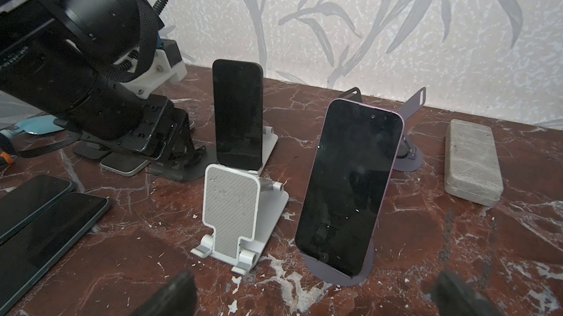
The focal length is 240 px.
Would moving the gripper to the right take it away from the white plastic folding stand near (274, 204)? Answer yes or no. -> Yes
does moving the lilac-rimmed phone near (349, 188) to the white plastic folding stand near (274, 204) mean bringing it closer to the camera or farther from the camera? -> Farther
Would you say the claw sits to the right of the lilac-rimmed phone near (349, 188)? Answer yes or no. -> No
